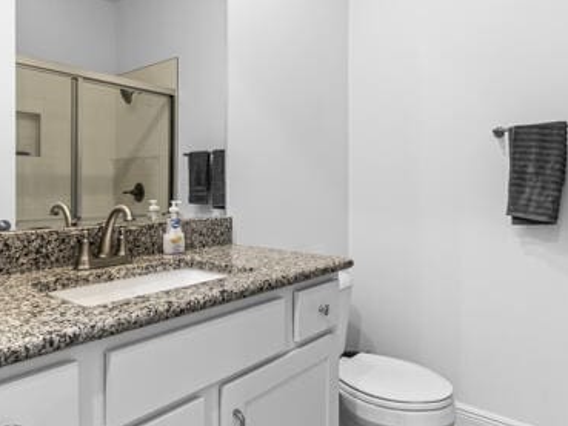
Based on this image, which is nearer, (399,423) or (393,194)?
(399,423)

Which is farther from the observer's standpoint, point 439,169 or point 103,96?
point 439,169

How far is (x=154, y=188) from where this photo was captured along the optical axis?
5.01ft

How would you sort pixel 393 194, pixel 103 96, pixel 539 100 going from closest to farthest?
pixel 103 96, pixel 539 100, pixel 393 194

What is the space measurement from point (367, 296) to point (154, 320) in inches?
62.0

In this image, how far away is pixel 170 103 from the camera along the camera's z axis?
1.56 meters

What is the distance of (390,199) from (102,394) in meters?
1.61

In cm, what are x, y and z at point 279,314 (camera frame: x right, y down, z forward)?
(-1, 26, 118)

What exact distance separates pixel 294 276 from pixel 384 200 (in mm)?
1115

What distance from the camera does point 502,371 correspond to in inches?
73.4

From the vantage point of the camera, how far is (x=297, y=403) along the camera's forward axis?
1241 millimetres

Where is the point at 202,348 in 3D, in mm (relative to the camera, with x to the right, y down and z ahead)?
(-168, 282, 979)

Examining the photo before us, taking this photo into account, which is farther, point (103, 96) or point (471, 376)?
point (471, 376)

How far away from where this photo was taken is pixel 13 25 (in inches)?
46.2

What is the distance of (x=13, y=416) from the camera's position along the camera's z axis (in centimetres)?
71

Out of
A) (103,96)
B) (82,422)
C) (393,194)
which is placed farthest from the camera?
(393,194)

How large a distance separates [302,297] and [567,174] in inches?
46.0

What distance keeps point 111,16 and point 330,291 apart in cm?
107

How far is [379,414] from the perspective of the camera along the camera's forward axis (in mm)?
1527

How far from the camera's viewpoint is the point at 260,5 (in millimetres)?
1847

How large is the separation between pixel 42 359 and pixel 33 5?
95cm

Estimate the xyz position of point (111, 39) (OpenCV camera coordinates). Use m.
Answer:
(-0.53, -0.54, 1.39)

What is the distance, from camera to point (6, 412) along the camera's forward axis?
70 cm
